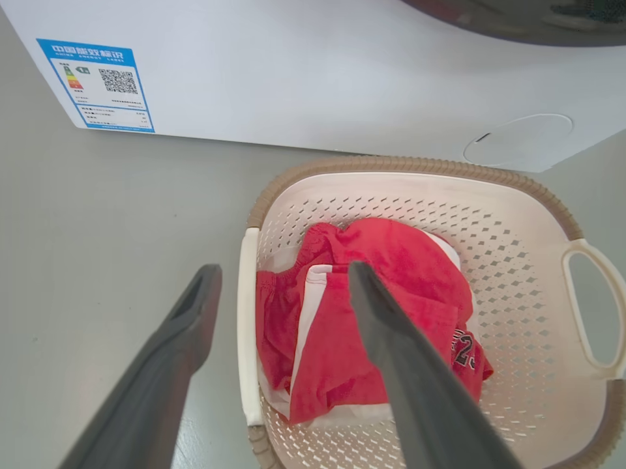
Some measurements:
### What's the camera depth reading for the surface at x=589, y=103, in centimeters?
34.5

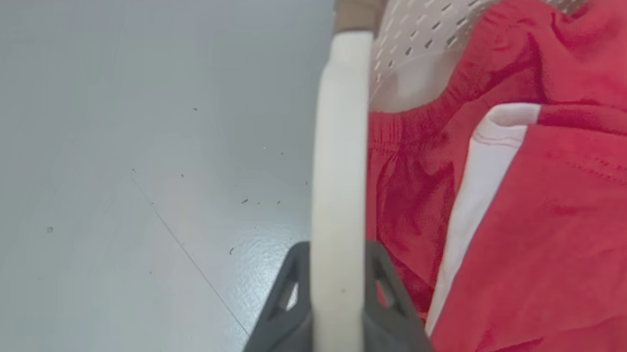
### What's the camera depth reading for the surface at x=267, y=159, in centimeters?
26.2

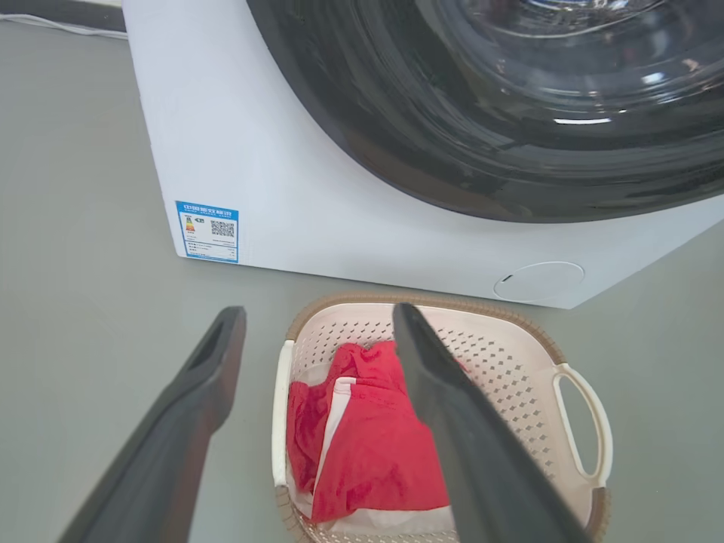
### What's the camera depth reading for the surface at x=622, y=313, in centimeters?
78.4

